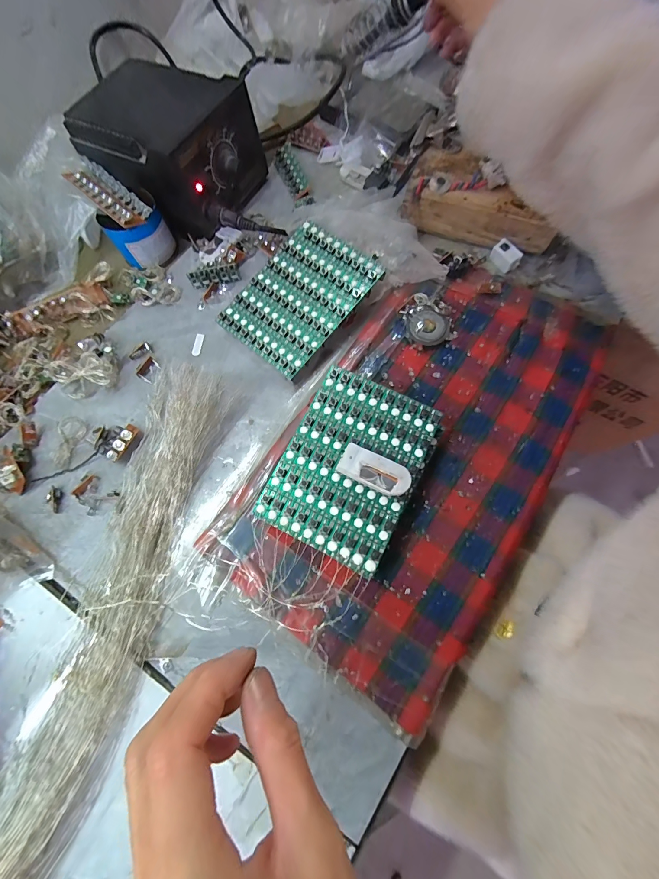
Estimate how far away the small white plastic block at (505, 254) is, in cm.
33.1
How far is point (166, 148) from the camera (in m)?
0.29
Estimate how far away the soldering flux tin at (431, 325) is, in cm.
31.1
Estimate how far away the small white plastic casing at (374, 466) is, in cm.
24.5
